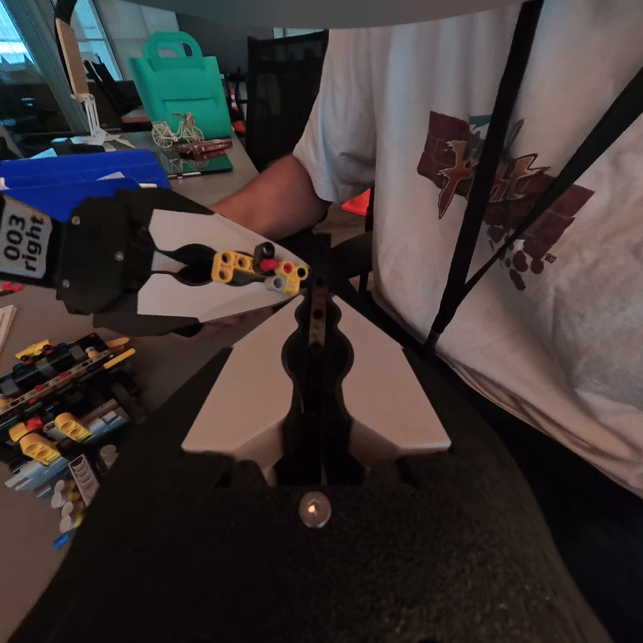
Roughly how far is the grey table located at <167, 362> from the long black holed beam located at <317, 320> in the actual scene in centimeters? Format: JSON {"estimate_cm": 20.7}
How far is the spot at <523, 214> from me, looking through this camera in centimeters? Format: JSON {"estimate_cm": 17.6}
The grey table located at <167, 362> or the spot at <626, 50>: which one is farther away from the camera? Format: JSON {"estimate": "grey table located at <167, 362>"}
The green bag located at <181, 94> vs the spot at <617, 591>: is the first one nearer the camera? Format: JSON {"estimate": false}
